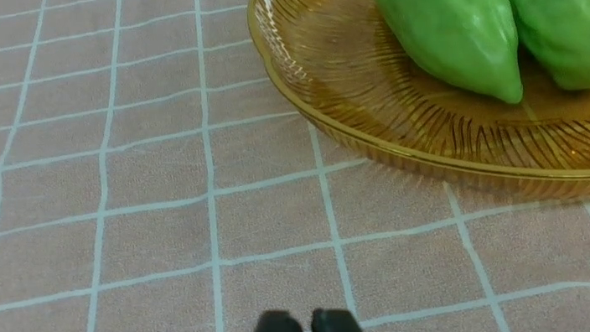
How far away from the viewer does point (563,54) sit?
Roughly 29.1 centimeters.
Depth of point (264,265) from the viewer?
Roughly 27.6 centimeters.
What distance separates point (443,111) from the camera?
Roughly 31.9 centimeters.
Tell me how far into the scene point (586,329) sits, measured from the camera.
Roughly 23.9 centimeters.
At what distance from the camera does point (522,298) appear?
Roughly 25.0 centimeters.
